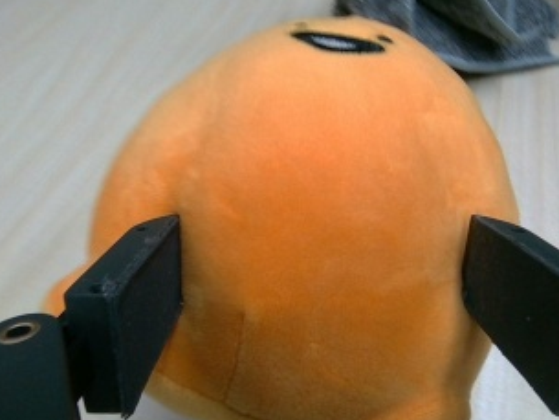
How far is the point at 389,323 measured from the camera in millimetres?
86

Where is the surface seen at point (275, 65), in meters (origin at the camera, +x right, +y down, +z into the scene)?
(-0.001, -0.036, 0.098)

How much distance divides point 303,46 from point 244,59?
15mm

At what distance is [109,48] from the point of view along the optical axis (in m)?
0.311

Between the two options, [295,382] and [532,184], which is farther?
[532,184]

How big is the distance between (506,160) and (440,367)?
153 millimetres

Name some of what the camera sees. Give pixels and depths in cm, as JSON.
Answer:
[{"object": "plush toy", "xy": [303, 241], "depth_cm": 8.4}]

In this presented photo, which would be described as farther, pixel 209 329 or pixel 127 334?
pixel 209 329

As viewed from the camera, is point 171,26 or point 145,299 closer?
point 145,299

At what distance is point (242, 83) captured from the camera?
94mm

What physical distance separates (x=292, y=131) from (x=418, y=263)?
40mm

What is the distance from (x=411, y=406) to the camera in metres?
0.088

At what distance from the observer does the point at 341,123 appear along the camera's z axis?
0.087 metres

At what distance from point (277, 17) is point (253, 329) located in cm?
29.0

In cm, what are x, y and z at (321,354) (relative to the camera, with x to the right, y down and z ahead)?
(0.9, 3.1, 8.5)

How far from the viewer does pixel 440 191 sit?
0.091m

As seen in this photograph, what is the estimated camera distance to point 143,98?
0.874ft

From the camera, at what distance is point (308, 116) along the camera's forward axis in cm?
8.7
